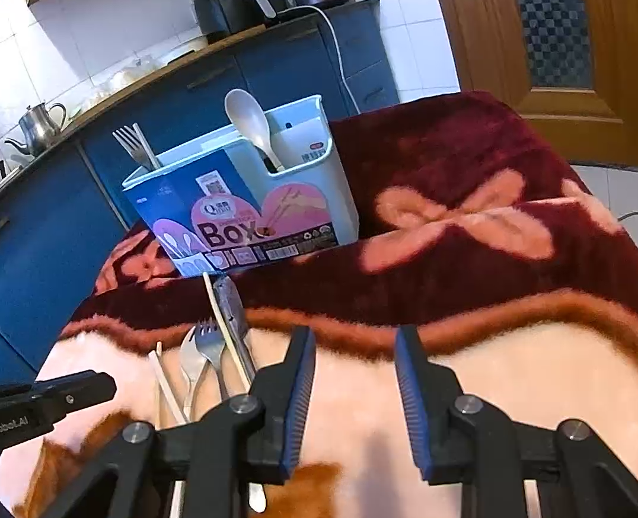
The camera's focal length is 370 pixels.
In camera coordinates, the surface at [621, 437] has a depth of 10.5 centimetres.
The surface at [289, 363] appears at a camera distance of 10.0 centimetres.
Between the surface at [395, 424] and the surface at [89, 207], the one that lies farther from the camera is the surface at [89, 207].
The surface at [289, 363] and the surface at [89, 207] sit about 73.6 centimetres from each other.
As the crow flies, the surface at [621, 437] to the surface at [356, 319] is 17.0 centimetres.
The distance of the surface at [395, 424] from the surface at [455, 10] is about 140.6 centimetres.
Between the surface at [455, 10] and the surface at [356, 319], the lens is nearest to the surface at [356, 319].
